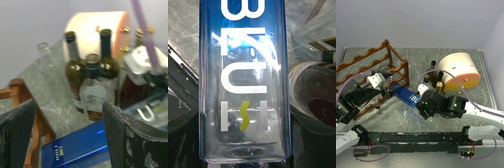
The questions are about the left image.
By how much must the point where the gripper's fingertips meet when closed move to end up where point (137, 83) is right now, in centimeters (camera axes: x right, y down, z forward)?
(8.4, -1.9, 5.1)

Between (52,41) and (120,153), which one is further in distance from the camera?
(52,41)

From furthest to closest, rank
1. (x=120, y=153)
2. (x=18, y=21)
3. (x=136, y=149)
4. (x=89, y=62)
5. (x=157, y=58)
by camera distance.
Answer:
(x=18, y=21) > (x=89, y=62) > (x=157, y=58) > (x=120, y=153) > (x=136, y=149)

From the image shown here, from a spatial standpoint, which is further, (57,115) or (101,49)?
(57,115)

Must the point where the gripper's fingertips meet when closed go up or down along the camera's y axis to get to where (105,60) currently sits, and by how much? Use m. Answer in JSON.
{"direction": "up", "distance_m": 0.075}

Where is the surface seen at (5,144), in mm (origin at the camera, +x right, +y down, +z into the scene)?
(-45, 35, 83)

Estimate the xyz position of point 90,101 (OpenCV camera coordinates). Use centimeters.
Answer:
(1.4, 4.1, 36.0)

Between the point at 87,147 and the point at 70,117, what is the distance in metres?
0.266

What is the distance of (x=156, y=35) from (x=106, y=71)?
0.504 meters

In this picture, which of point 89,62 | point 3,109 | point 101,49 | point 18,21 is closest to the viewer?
point 89,62

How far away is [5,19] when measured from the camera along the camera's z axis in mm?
604

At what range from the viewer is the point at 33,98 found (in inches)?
13.85

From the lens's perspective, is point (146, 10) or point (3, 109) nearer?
point (3, 109)

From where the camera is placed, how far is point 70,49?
0.363 m

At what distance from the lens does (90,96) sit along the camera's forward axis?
1.143 ft

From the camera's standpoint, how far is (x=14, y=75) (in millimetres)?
726

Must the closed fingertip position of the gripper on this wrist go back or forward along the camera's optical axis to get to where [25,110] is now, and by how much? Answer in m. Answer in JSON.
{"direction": "back", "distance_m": 0.031}

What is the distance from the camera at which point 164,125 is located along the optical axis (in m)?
0.241

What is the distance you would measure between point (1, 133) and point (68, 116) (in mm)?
470

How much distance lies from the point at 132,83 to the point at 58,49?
584 millimetres

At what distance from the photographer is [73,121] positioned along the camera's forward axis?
52.2cm

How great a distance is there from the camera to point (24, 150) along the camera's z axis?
0.116 m

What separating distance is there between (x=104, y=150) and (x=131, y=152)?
21.0cm

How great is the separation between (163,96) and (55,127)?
35.9cm

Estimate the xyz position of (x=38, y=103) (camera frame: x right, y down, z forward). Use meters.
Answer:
(-0.181, 0.079, 0.591)

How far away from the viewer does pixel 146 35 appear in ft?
0.519

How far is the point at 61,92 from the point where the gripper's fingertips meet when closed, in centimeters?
38.3
